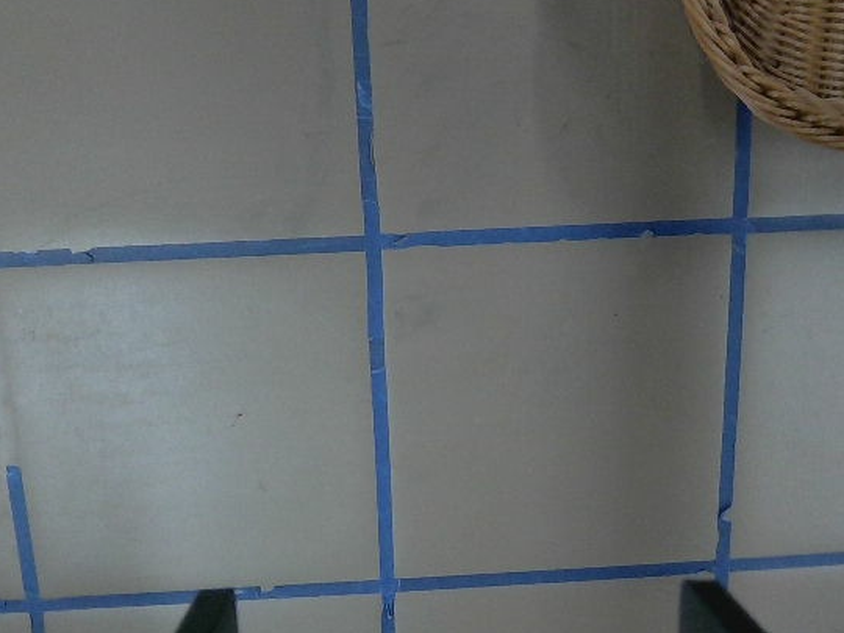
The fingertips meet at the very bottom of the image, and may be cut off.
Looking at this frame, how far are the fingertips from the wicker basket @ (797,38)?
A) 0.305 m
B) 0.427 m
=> B
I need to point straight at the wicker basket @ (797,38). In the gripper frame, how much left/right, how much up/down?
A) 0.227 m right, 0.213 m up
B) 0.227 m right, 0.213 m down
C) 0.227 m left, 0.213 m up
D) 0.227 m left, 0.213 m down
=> A
